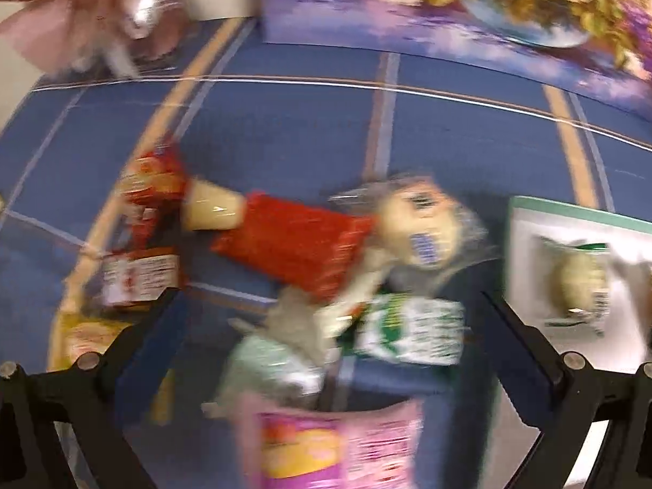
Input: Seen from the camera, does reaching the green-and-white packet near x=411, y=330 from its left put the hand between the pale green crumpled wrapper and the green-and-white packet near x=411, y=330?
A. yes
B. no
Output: A
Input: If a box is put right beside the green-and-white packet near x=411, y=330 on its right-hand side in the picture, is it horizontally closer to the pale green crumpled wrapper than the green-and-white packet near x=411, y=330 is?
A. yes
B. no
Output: B
